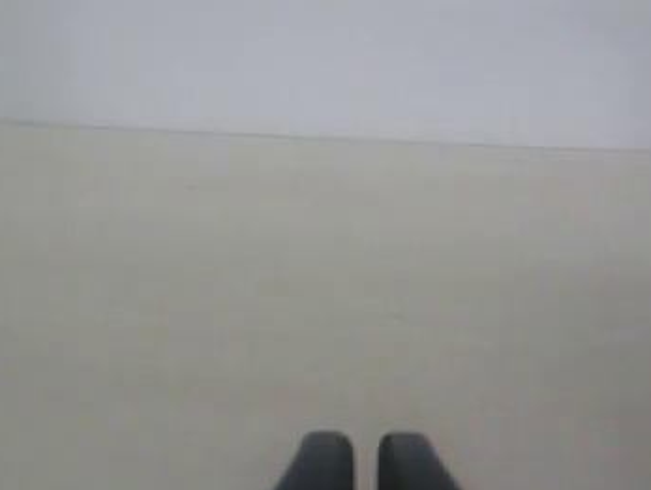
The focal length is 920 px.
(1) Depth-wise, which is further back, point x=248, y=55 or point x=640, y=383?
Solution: Point x=248, y=55
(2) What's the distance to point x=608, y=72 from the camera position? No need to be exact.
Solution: About 49 centimetres
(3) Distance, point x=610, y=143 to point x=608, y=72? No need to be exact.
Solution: About 4 centimetres
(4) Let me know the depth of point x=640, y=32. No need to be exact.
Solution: About 48 centimetres
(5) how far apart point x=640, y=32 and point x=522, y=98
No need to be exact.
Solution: About 7 centimetres
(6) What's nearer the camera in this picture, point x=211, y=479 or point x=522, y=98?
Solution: Point x=211, y=479
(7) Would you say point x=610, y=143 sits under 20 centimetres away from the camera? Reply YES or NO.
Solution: NO
